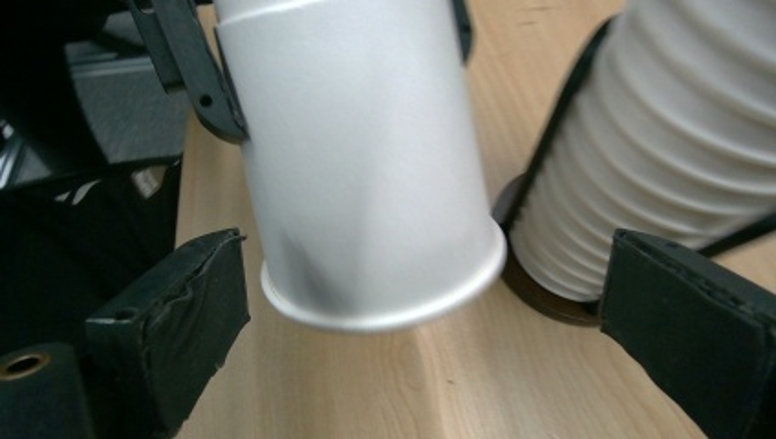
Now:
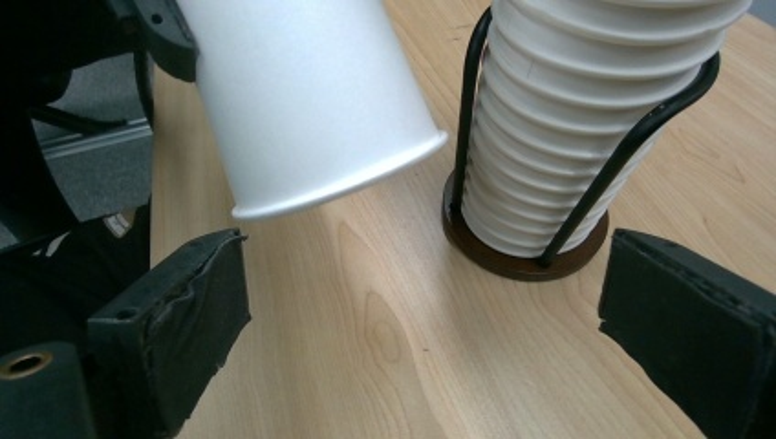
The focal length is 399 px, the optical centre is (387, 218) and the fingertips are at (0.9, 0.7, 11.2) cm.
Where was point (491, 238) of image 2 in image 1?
[538, 274]
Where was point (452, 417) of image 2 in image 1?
out of view
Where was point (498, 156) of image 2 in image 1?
[570, 198]
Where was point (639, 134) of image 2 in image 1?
[762, 227]
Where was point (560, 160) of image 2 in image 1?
[647, 225]
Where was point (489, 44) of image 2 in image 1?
[598, 81]
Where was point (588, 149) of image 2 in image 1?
[687, 223]
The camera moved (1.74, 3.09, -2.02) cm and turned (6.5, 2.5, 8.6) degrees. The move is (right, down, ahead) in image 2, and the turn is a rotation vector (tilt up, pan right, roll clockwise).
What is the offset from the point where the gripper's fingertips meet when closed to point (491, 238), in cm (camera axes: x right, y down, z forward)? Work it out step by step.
Match in image 1: (538, 274)
Lens distortion: small
With the camera's turn undone = (538, 274) rotated by (-6.5, -2.5, -8.6) degrees = (531, 297)
Disparity in y = 297 - 238 = 59 px
Pixels from centre = 297 - 218 = 79 px
Depth = (focal length · move down - pixels from centre · move ahead) / disparity = (399 · 3.09 - 79 · (-2.02)) / 59 = (1232.91 - (-159.58)) / 59 = 1392.49 / 59 = 23.6 cm
Right of the camera = (x - centre x) · depth / focal length = (491 - 387) · 23.6 / 399 = 6.2 cm
Down from the camera = (y - centre y) · depth / focal length = (238 - 218) · 23.6 / 399 = 1.2 cm
Offset = (right, down, depth) - fingertips = (6.2, 1.2, 23.6) - (0.9, 0.7, 11.2) = (5.3, 0.5, 12.4) cm
Between the fingers? no
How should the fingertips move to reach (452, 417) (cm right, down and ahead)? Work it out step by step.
Match in image 1: out of view, so can't triangulate
Estimated depth ≈ 20.0 cm
Right of the camera = (x - centre x) · depth / focal length = (452 - 387) · 20.0 / 399 = 3.3 cm
Down from the camera = (y - centre y) · depth / focal length = (417 - 218) · 20.0 / 399 = 10.0 cm
Offset = (right, down, depth) - fingertips = (3.3, 10.0, 20.0) - (0.9, 0.7, 11.2) = (2.4, 9.3, 8.8) cm
Between the fingers? no
